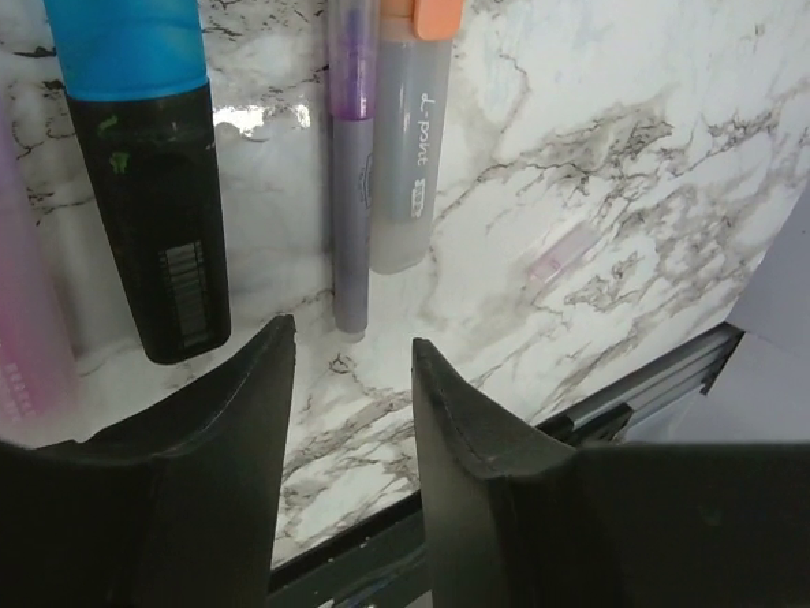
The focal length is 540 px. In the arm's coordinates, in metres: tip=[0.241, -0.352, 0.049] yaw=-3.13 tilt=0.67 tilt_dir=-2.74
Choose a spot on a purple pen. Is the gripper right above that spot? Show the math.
Purple pen: at (362, 12)
Where the gripper would land: (291, 292)
Error right in the image ≈ 0.023 m
Error up in the image ≈ 0.080 m
Image right, in the arm's axes = (cos(yaw), sin(yaw)) = (cos(-3.13), sin(-3.13)) = (-1.000, -0.012)
Image up, in the arm's axes = (-sin(yaw), cos(yaw)) = (0.012, -1.000)
Move = error right × image right + error up × image up = 0.023 × (-1.000, -0.012) + 0.080 × (0.012, -1.000) = (-0.022, -0.080) m
Goal = tip + move = (0.241, -0.352) + (-0.022, -0.080) = (0.219, -0.432) m
Length of the move = √((-0.022)² + (-0.080)²) = 0.083 m
Lined up (within 0.02 m)? 0.083 ≥ 0.02, so no
